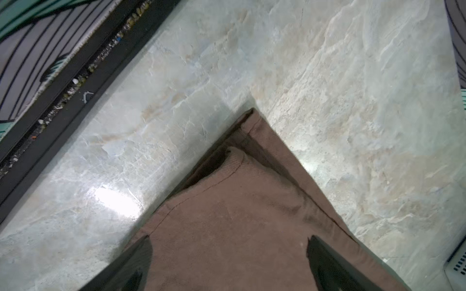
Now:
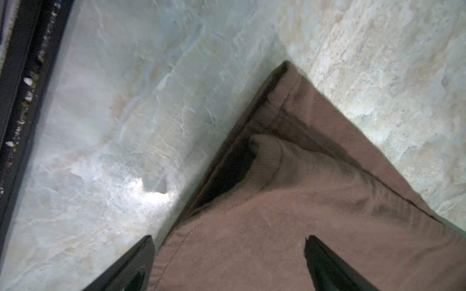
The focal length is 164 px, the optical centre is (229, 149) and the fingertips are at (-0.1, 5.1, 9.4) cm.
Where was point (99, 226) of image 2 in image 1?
[105, 193]
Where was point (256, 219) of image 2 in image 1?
[222, 210]
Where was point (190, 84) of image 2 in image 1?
[195, 109]
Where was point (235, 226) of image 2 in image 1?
[207, 213]
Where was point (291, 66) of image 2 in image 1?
[256, 111]
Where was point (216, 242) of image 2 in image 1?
[190, 224]
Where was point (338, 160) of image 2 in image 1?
[281, 176]
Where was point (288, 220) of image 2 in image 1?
[246, 217]
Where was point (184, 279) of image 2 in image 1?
[159, 252]
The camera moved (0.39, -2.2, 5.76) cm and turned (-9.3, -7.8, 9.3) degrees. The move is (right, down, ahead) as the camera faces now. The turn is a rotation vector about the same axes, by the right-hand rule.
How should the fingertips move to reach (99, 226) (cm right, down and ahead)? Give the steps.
Match in image 1: (105, 193)
Lens distortion: small
With the camera's turn undone = (105, 193) rotated by (9.3, 7.8, -9.3) degrees = (146, 178)
Disparity in y = 178 - 226 = -48 px
Pixels from centre = 178 - 149 = 29 px
Depth = (focal length * move down - pixels from centre * move ahead) / disparity = (164 * (-2.2) - 29 * 5.76) / (-48) = (-360.8 - 167.04) / (-48) = -527.84 / (-48) = 11.0 cm
Right of the camera ~ -8.8 cm
Down from the camera ~ 4.9 cm
Offset = (right, down, depth) - fingertips = (-8.8, 4.9, 11.0) - (-0.1, 5.1, 9.4) = (-8.7, -0.2, 1.6) cm
Is that point where the fingertips would close? no
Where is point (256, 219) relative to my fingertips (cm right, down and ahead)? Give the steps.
Match in image 1: (222, 210)
Lens distortion: small
With the camera's turn undone = (222, 210) rotated by (9.3, 7.8, -9.3) degrees = (252, 180)
Disparity in y = 180 - 219 = -39 px
Pixels from centre = 180 - 149 = 31 px
Depth = (focal length * move down - pixels from centre * move ahead) / disparity = (164 * (-2.2) - 31 * 5.76) / (-39) = (-360.8 - 178.56) / (-39) = -539.36 / (-39) = 13.8 cm
Right of the camera ~ 2.2 cm
Down from the camera ~ 5.5 cm
Offset = (right, down, depth) - fingertips = (2.2, 5.5, 13.8) - (-0.1, 5.1, 9.4) = (2.3, 0.4, 4.4) cm
Is that point where the fingertips would close? no
